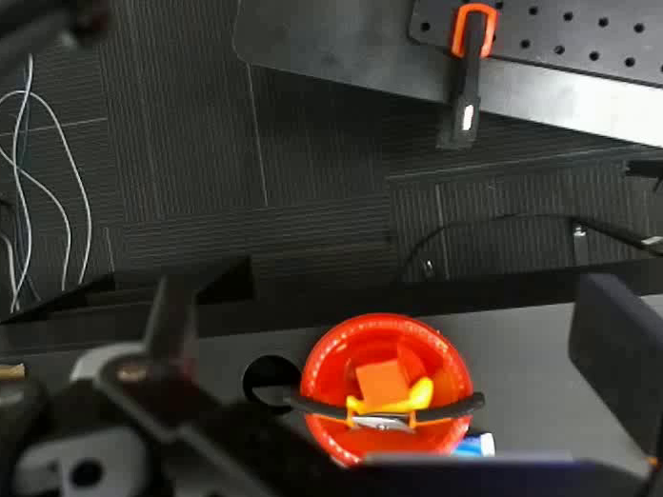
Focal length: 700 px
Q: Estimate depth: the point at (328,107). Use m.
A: The range from the camera to the point at (328,107) is 1.530 meters.
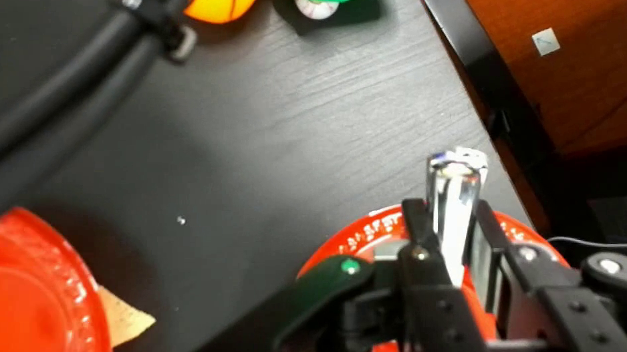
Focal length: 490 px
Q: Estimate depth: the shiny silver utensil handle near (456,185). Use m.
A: The range from the camera to the shiny silver utensil handle near (456,185) is 0.148 meters.
